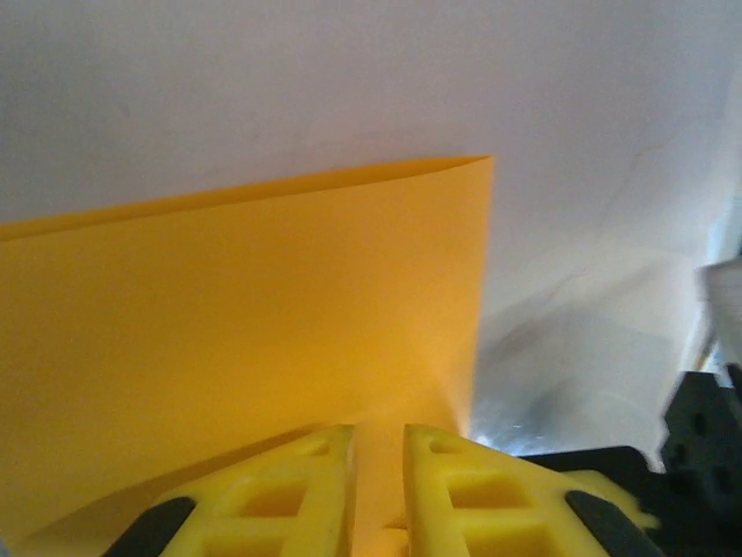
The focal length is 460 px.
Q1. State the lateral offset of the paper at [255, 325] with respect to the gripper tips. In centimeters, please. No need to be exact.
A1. left 2 centimeters

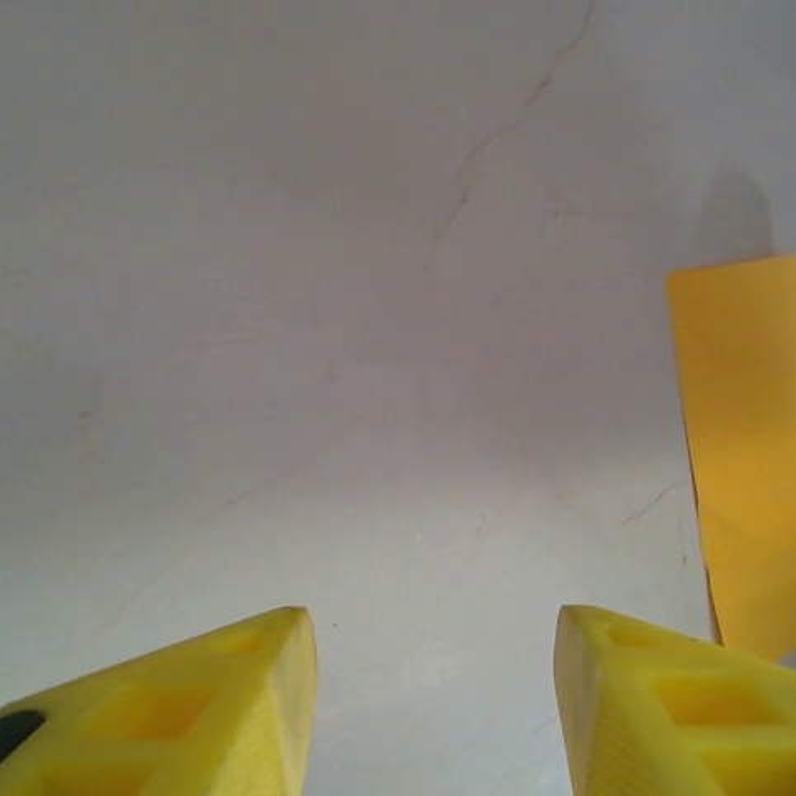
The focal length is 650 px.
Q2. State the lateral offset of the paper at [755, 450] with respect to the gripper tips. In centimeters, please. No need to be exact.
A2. right 16 centimeters

